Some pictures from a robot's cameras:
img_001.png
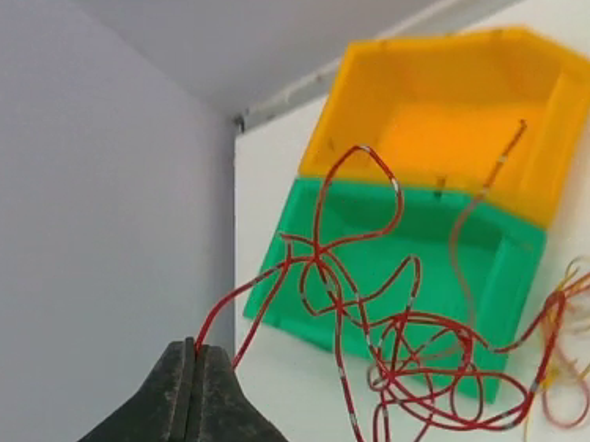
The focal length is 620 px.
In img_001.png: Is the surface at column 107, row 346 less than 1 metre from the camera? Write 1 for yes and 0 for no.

1

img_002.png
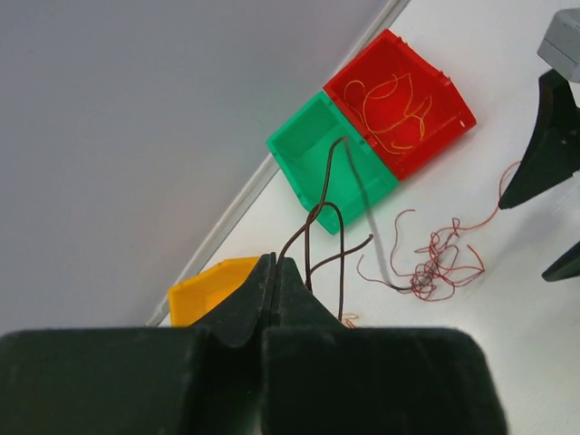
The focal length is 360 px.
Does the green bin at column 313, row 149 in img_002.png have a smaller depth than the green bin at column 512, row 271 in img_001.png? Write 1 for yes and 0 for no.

0

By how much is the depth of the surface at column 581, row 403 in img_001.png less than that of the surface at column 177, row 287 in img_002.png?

0.202 metres.

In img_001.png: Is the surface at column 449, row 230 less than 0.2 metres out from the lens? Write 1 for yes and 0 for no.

0

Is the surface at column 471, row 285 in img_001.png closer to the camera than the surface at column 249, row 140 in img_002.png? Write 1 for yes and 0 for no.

1

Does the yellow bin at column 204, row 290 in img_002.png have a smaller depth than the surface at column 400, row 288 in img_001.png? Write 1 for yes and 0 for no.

0

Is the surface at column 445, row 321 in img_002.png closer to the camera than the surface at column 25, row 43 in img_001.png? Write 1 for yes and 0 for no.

1

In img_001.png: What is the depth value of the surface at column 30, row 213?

Roughly 0.449 metres.

